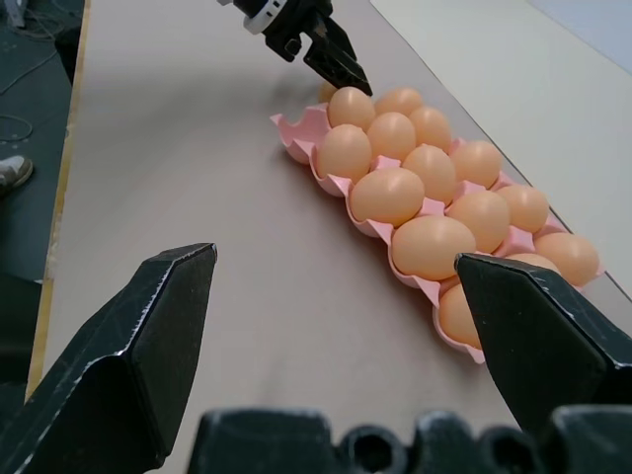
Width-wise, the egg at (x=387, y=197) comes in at five centimetres.
